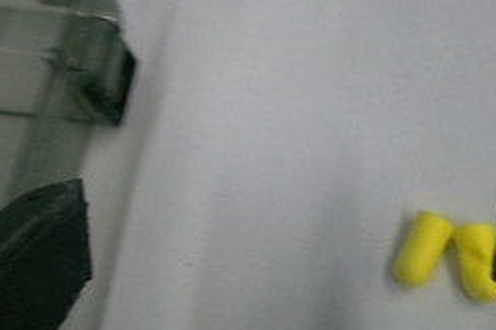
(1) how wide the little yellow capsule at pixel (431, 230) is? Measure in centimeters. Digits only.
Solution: 1.1
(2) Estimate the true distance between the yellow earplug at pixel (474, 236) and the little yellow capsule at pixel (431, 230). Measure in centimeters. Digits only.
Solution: 1.5
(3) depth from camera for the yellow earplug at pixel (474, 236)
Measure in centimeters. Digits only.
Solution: 14.3
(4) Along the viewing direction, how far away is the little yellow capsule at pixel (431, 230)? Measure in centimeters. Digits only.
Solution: 14.2
